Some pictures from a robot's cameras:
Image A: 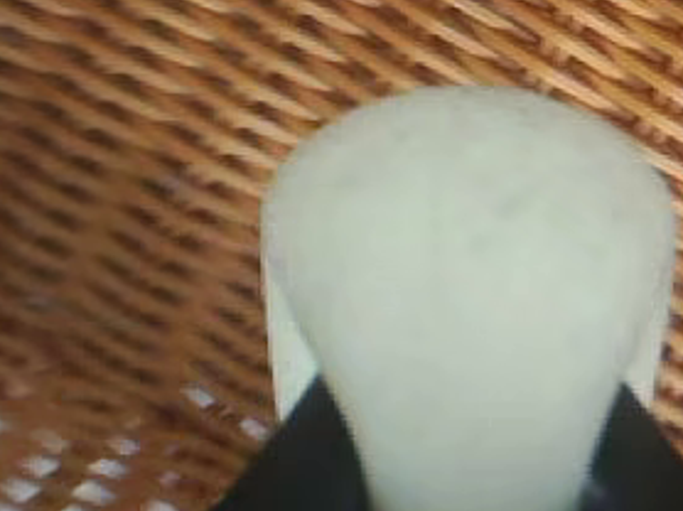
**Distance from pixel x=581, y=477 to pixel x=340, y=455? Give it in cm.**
1.8 cm.

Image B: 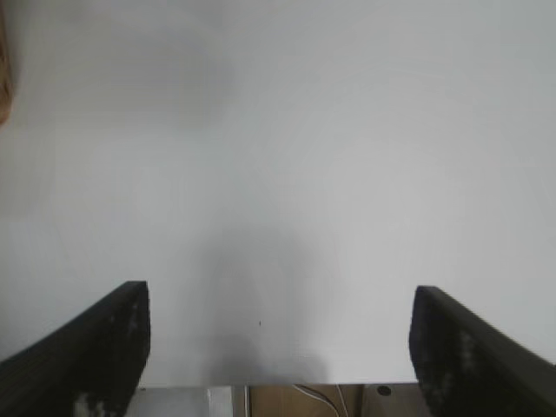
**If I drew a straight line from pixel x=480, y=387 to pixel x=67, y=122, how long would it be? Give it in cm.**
28.9 cm.

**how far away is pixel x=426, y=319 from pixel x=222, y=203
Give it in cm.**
20.0 cm.

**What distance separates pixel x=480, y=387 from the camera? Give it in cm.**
8.6 cm.

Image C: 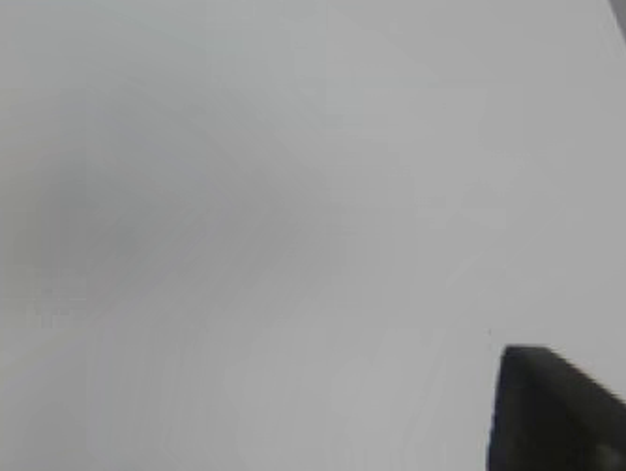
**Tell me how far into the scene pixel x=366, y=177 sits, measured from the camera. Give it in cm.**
47.4 cm.

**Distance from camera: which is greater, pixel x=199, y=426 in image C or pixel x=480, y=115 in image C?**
Pixel x=480, y=115 in image C.

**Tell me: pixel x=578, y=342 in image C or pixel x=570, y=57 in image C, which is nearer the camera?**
Pixel x=578, y=342 in image C.

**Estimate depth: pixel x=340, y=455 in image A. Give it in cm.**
9.6 cm.

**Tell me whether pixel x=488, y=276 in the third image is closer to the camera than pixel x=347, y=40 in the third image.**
Yes.

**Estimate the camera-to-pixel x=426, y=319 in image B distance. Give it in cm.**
11.1 cm.

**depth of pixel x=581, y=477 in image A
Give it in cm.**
9.4 cm.

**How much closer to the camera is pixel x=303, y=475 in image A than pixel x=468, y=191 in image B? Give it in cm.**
20.6 cm.

